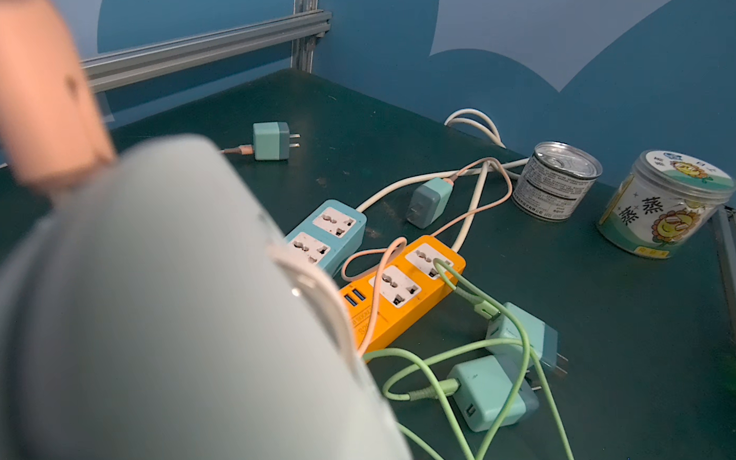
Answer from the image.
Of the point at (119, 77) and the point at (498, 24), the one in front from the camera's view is the point at (119, 77).
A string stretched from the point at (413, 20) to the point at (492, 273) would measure 433 mm.
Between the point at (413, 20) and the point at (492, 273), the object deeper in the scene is the point at (413, 20).
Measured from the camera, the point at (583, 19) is 535 mm away.
